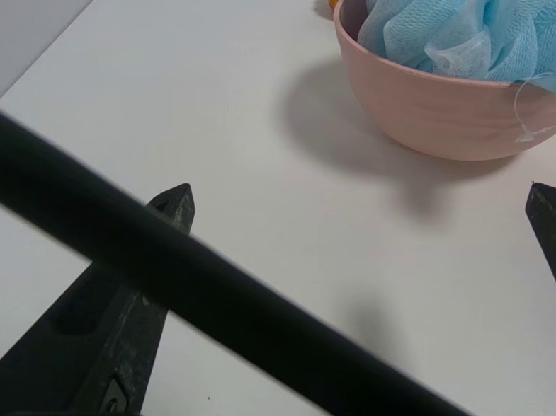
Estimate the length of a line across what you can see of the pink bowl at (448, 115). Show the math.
True span ~ 10.6 cm
Edge pixels: (340, 46), (532, 146)
Span in the image = sqrt((532 - 340)**2 + (146 - 46)**2) = 216 px
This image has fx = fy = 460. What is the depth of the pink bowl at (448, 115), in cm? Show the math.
Distance = focal length * true span / span in the image = 460 * 10.6 / 216 = 22.6 cm
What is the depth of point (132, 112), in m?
0.321
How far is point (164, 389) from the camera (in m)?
0.182
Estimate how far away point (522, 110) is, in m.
0.195
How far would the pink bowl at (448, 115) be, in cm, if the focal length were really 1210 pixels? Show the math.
Distance = focal length * true span / span in the image = 1210 * 10.6 / 216 = 59.4 cm
